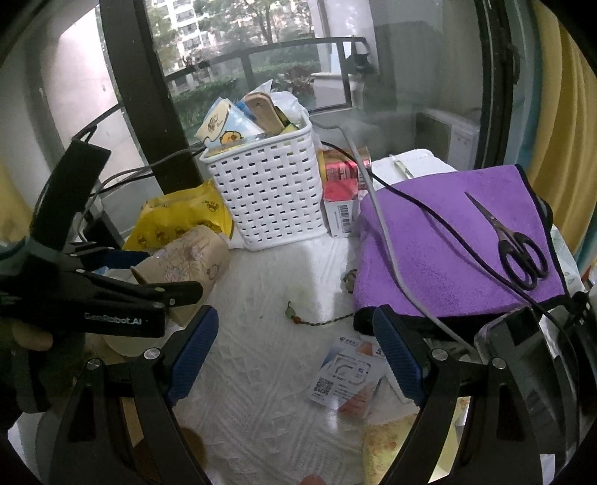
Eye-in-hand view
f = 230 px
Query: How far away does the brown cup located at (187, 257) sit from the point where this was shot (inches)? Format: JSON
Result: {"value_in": 7.3}
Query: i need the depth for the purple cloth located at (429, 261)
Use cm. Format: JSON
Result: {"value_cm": 15.6}
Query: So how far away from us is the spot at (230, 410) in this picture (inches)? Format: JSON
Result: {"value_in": 5.3}
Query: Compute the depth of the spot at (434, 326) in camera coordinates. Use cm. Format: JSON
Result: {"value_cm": 13.2}
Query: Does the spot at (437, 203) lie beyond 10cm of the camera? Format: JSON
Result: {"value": true}
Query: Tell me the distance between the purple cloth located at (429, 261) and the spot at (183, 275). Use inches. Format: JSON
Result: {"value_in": 7.8}
